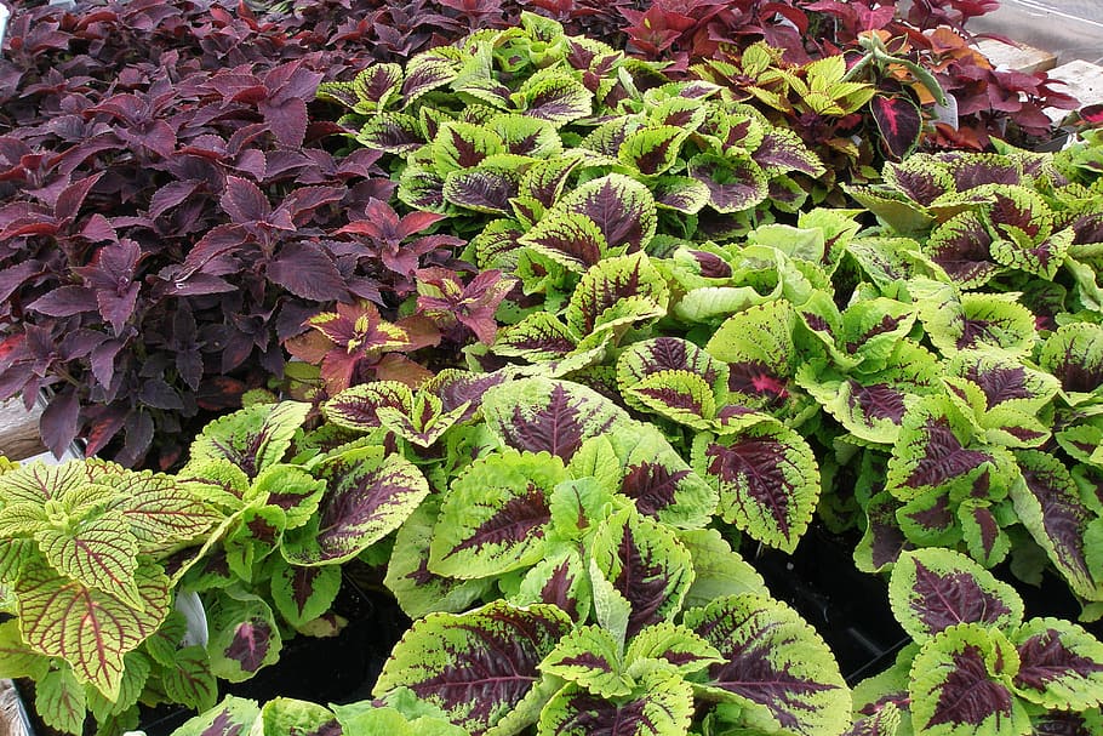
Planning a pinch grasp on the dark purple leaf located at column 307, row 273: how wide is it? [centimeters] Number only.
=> 4.0
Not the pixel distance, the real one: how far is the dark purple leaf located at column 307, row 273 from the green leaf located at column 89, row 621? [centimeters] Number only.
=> 34.8
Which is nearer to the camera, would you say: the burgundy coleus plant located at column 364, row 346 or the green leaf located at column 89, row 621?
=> green leaf
